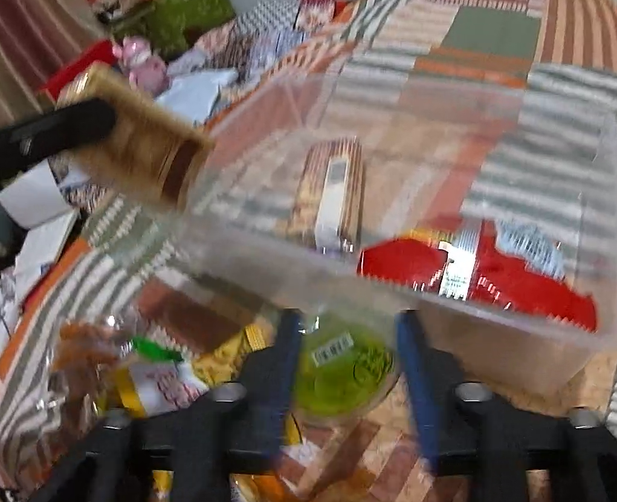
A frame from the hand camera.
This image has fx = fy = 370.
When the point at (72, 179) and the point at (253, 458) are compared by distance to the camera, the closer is the point at (253, 458).
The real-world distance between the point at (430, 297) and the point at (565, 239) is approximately 13.9 cm.
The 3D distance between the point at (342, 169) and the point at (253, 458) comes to 21.8 cm.
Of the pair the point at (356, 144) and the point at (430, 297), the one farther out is the point at (356, 144).
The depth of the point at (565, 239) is 19.5 cm.
